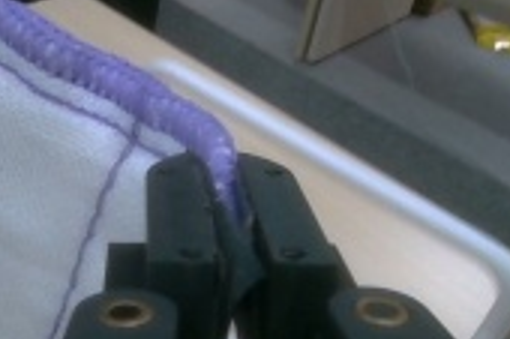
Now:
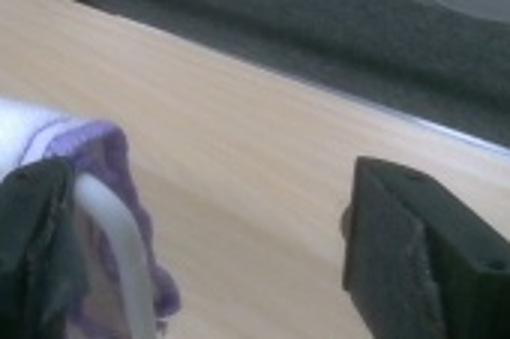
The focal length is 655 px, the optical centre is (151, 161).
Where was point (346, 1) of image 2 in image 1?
[400, 144]
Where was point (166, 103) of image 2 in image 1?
[324, 196]
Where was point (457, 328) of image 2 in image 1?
on the gripper
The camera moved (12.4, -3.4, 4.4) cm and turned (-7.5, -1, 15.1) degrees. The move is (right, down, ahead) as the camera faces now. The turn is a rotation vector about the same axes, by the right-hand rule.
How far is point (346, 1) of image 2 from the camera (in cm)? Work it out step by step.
Same point in image 1: (400, 144)
Lens distortion: small
Without the rotation = (400, 144) rotated by (7.5, 1, -15.1) degrees = (393, -10)
Shift in x = 393 - 346 = 47 px
Pixels from centre = 393 - 151 = 242 px
Depth = (focal length × move right - pixels from centre × move ahead) / shift = (655 × 12.4 - 242 × 4.4) / 47 = (8122 - 1064.8) / 47 = 7057.2 / 47 = 150.2 cm
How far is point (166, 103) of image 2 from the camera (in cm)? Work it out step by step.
Same point in image 1: (324, 196)
Lens distortion: small
Without the rotation = (324, 196) rotated by (7.5, 1, -15.1) degrees = (329, 63)
Shift in x = 329 - 166 = 163 px
Pixels from centre = 329 - 151 = 178 px
Depth = (focal length × move right - pixels from centre × move ahead) / shift = (655 × 12.4 - 178 × 4.4) / 163 = (8122 - 783.2) / 163 = 7338.8 / 163 = 45.0 cm
